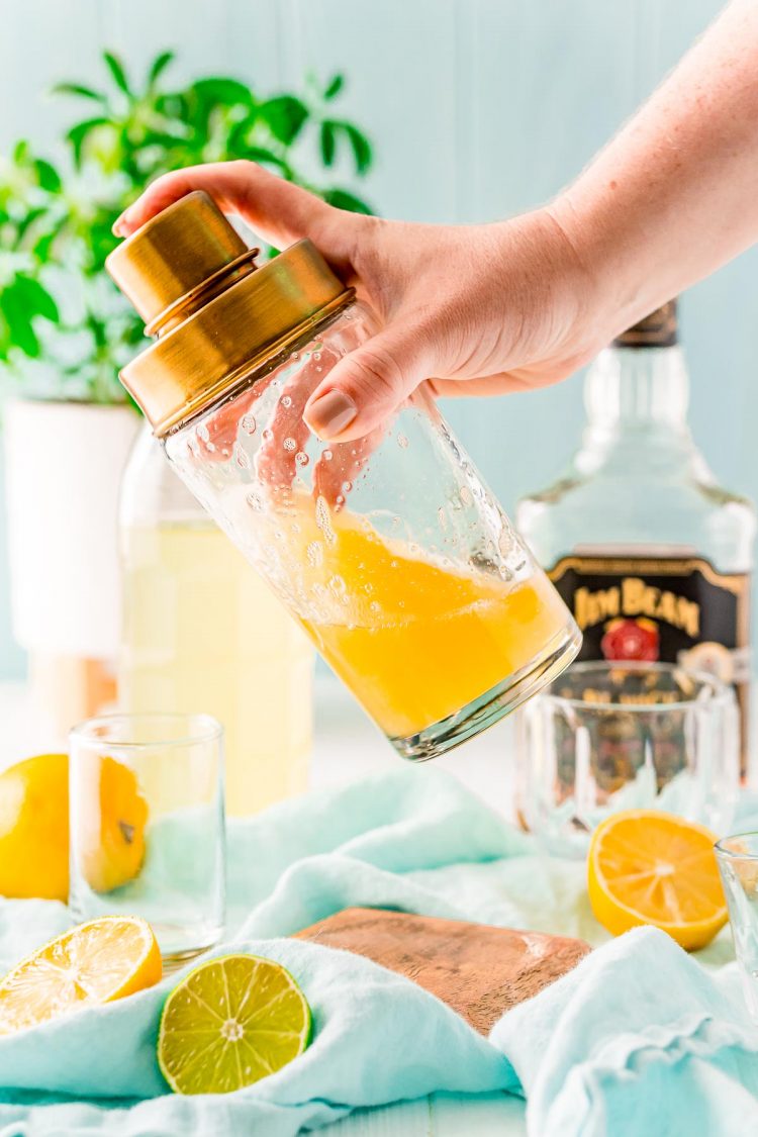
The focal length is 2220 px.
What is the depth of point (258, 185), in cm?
80.5
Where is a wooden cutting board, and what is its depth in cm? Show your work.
Position in the image: (455, 956)
Edge pixels: (300, 931), (559, 976)
Size in pixels = sqrt((559 - 300)^2 + (976 - 931)^2) = 263 px
Physical size: about 9.4 cm
Depth = focal length * physical size / size in pixels = 2220 * 9.4 / 263 = 79.3 cm
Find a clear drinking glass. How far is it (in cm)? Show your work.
Position in the image: (149, 826)
Edge pixels: (133, 717), (170, 966)
Size in pixels = sqrt((170 - 133)^2 + (966 - 717)^2) = 252 px
Physical size: about 9.5 cm
Depth = focal length * physical size / size in pixels = 2220 * 9.5 / 252 = 83.7 cm
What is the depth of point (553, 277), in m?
0.786
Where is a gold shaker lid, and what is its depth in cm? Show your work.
Position in the image: (212, 307)
Edge pixels: (121, 371), (310, 244)
Size in pixels = sqrt((310 - 121)^2 + (371 - 244)^2) = 228 px
Physical size: about 7.2 cm
Depth = focal length * physical size / size in pixels = 2220 * 7.2 / 228 = 70.1 cm
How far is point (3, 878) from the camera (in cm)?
87.7
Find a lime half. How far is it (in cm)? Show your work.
Position in the image: (230, 1025)
Edge pixels: (161, 1067), (297, 985)
Size in pixels = sqrt((297 - 161)^2 + (1067 - 985)^2) = 159 px
Physical size: about 5.0 cm
Depth = focal length * physical size / size in pixels = 2220 * 5.0 / 159 = 69.8 cm
